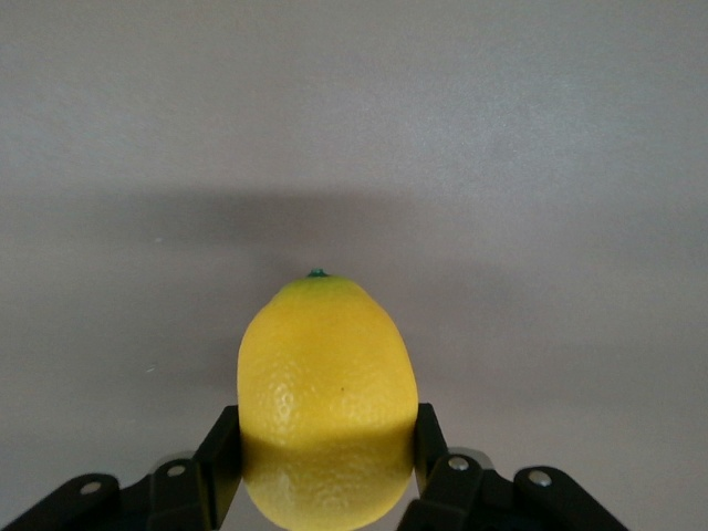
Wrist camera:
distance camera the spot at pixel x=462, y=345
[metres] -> That's 0.248 metres.
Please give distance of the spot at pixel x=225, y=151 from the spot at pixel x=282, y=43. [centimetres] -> 6.3 centimetres or so.
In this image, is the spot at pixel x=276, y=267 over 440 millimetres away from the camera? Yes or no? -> No
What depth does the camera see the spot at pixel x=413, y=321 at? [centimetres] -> Depth: 24.7 centimetres.
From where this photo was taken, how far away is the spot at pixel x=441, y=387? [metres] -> I'd say 0.254 metres.
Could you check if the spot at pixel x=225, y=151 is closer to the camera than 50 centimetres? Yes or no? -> Yes
